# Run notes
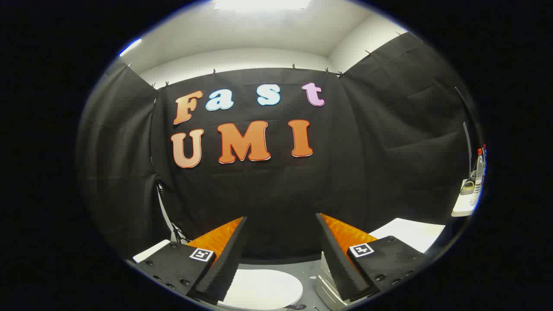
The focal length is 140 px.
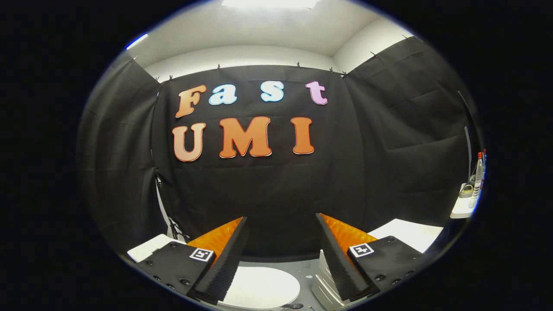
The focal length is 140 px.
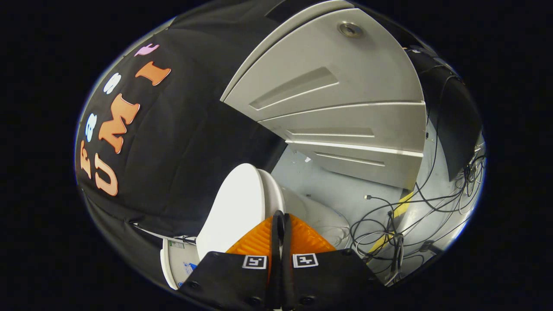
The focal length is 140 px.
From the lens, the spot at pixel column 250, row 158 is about 43.6 inches away.
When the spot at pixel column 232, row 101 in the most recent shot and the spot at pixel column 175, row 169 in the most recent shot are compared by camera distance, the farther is the spot at pixel column 175, row 169 in the most recent shot.
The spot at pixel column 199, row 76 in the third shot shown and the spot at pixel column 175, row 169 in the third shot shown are 29.6 inches apart.
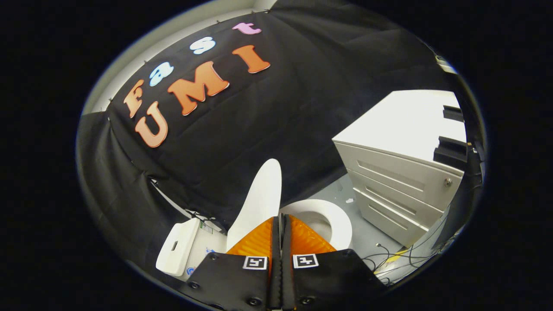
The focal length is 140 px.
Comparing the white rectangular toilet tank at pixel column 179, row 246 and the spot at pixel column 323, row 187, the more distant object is the spot at pixel column 323, row 187.
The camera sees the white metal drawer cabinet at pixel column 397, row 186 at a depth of 11.3 inches.
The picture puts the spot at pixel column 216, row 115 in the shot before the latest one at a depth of 32.7 inches.
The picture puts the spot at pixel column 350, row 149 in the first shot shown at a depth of 45.1 inches.
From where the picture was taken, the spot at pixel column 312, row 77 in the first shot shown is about 49.1 inches away.
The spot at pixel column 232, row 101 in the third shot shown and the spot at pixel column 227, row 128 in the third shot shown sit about 24.1 inches from each other.
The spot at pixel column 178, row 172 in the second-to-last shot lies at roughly 31.8 inches from the camera.
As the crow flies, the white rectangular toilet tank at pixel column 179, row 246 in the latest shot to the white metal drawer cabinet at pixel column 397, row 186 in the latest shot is 29.6 inches.
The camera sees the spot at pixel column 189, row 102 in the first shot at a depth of 41.0 inches.
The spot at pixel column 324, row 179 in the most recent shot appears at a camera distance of 50.8 inches.
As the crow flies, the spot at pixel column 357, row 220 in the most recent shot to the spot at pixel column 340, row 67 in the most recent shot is 53.4 inches.
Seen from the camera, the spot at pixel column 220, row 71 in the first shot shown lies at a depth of 47.0 inches.
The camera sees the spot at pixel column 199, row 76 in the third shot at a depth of 25.5 inches.
